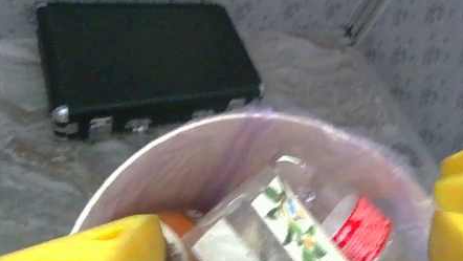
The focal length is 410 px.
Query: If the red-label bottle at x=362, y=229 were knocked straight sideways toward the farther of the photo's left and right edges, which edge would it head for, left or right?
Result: left
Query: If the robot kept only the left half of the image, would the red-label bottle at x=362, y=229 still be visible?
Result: no
